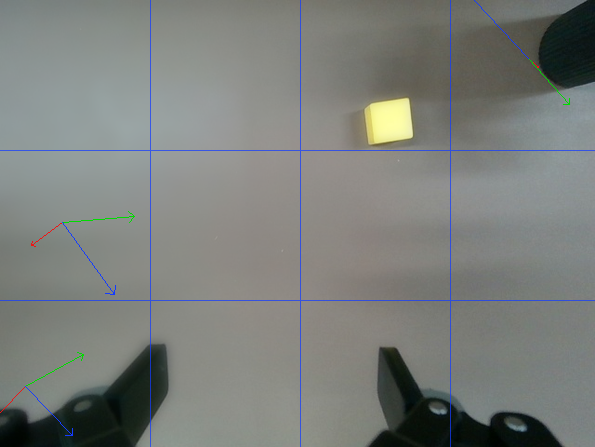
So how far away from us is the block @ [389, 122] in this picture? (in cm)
45.1 cm
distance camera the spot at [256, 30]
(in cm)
48.3 cm
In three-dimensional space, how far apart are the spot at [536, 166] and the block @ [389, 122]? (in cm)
23.8 cm
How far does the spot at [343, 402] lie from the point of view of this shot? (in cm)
57.9 cm
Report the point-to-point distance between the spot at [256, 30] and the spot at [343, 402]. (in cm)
57.2 cm
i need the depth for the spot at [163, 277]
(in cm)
54.5 cm
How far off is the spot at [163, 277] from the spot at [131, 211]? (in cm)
10.8 cm
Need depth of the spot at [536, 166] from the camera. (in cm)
50.9 cm
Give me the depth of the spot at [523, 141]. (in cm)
50.4 cm
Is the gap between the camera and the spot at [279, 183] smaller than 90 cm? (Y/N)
Y
